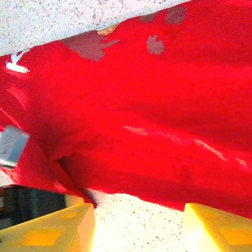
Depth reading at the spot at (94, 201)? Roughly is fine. Approx. 30 cm.
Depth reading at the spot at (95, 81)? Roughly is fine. Approx. 24 cm.
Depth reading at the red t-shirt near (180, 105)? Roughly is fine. Approx. 20 cm.
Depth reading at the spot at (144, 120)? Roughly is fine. Approx. 22 cm.
